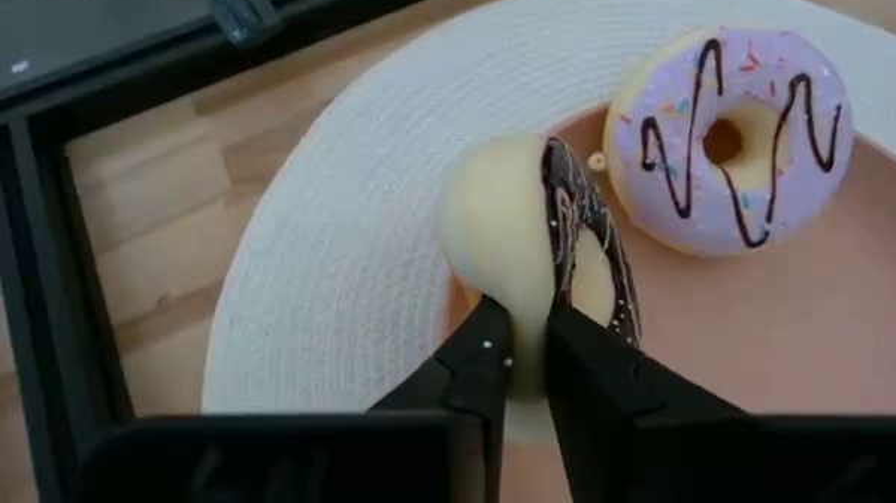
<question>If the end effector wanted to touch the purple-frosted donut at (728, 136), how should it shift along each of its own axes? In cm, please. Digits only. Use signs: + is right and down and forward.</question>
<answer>[+7.7, -3.1, +7.7]</answer>
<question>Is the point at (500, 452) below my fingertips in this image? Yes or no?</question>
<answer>Yes</answer>
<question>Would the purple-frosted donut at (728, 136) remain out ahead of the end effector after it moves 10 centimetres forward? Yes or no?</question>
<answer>No</answer>
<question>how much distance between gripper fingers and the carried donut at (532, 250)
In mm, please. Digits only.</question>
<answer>20</answer>
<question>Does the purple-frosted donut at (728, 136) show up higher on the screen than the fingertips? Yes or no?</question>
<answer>Yes</answer>
